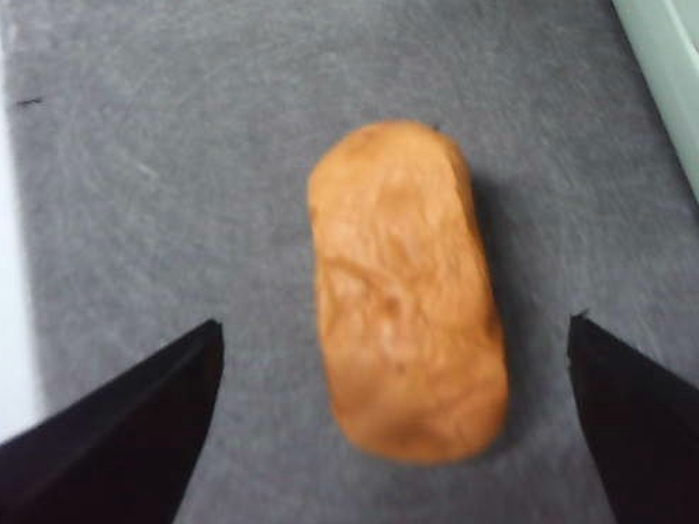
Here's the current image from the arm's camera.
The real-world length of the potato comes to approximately 9.5 centimetres.
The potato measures 4.7 centimetres across.
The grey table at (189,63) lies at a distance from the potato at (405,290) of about 12.5 centimetres.
